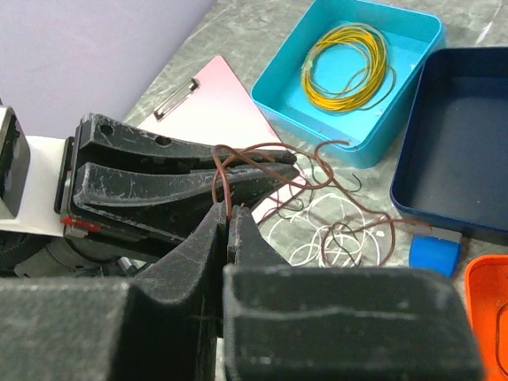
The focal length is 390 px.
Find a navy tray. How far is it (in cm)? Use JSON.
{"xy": [505, 172], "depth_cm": 38.3}
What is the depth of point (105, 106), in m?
0.721
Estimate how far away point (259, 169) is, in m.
0.223
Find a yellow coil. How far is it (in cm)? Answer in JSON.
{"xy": [355, 34], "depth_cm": 52.6}
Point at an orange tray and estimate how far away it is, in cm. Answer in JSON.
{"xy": [493, 290], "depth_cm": 35.1}
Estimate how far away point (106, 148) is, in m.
0.209
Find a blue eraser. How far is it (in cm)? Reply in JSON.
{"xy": [435, 252], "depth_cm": 37.0}
